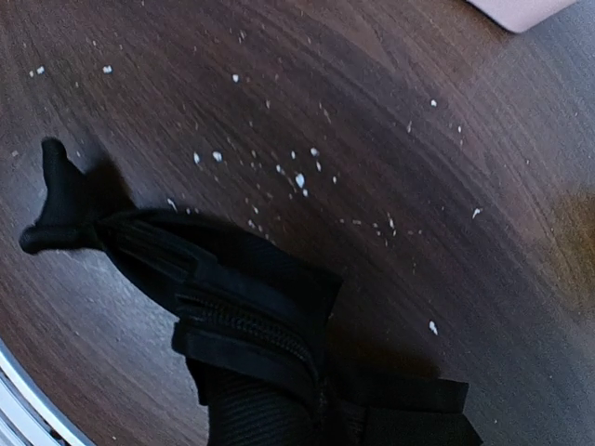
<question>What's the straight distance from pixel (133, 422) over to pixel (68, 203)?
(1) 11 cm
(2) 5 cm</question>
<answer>(1) 11 cm</answer>
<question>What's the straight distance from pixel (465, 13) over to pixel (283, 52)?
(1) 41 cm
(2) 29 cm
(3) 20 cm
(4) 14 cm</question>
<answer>(4) 14 cm</answer>
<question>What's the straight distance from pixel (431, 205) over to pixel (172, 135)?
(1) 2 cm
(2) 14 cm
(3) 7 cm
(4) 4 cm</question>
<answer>(2) 14 cm</answer>
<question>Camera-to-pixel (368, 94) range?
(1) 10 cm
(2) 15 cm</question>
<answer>(2) 15 cm</answer>
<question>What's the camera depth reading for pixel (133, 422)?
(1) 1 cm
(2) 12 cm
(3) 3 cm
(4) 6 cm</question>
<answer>(2) 12 cm</answer>
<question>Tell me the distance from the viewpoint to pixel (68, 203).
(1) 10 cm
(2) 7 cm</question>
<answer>(1) 10 cm</answer>
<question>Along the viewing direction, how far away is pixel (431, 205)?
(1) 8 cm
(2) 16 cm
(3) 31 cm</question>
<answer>(2) 16 cm</answer>
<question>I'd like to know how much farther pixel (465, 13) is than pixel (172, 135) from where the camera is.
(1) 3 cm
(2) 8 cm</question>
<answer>(1) 3 cm</answer>
